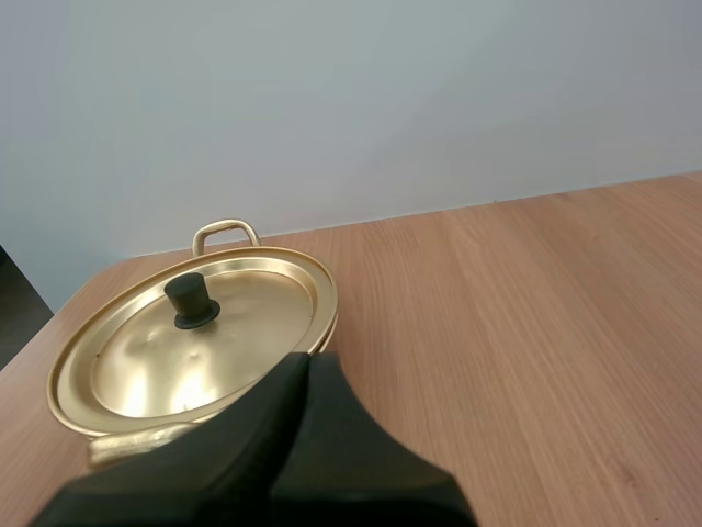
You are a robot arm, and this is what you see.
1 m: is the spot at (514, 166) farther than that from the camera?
Nope.
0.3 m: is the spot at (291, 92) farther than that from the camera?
Yep.
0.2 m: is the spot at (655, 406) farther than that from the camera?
Yep.
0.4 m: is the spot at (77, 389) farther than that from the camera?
Nope.
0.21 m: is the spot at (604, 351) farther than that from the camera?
Yep.
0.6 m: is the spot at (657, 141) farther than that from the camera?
Nope.
